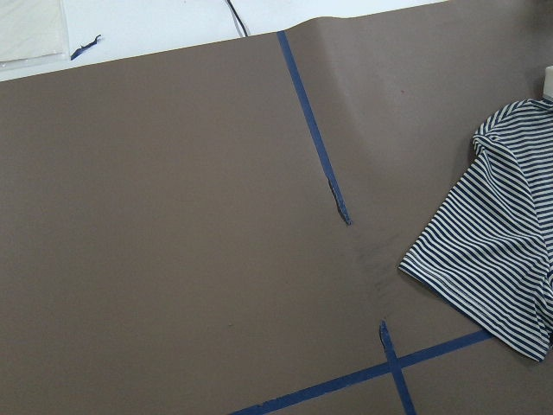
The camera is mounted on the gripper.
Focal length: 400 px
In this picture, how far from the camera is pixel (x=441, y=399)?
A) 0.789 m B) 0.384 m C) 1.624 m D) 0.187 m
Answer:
B) 0.384 m
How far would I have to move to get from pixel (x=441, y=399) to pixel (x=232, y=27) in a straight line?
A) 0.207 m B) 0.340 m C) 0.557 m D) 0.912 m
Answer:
C) 0.557 m
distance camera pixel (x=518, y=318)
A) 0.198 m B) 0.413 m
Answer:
B) 0.413 m
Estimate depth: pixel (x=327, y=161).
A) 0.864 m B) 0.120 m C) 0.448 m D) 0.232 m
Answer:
C) 0.448 m
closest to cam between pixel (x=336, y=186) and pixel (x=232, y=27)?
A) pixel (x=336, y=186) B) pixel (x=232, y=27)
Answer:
A) pixel (x=336, y=186)
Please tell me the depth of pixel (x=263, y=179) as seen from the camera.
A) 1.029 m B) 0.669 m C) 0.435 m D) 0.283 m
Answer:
C) 0.435 m
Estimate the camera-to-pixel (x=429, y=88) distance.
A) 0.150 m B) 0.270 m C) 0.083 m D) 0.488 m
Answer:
D) 0.488 m
